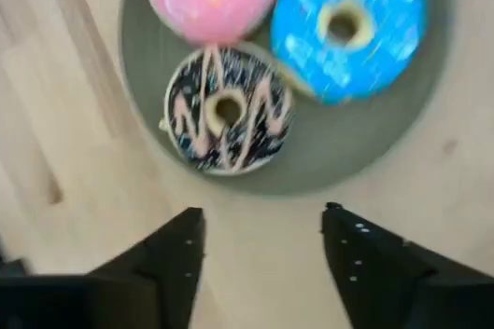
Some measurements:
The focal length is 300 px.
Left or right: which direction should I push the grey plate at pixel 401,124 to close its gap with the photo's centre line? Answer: left
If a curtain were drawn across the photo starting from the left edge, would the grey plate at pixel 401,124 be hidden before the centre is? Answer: no
